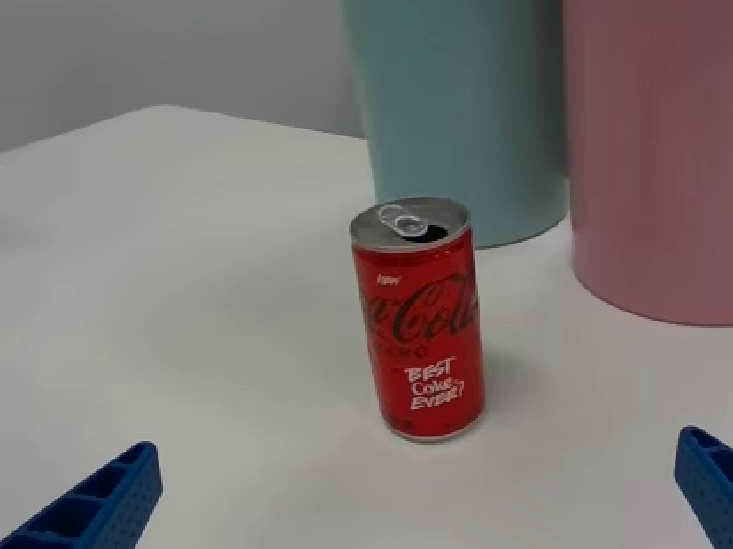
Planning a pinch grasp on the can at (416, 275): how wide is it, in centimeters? Approx. 4.9 centimeters.
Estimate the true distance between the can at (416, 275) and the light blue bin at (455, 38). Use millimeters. Approx. 200 millimeters.
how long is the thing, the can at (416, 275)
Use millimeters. Approx. 112 millimeters.
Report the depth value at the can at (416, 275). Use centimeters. Approx. 28.2 centimeters.
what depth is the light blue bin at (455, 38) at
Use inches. Approx. 16.6 inches.
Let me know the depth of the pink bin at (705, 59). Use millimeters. Approx. 315 millimeters.
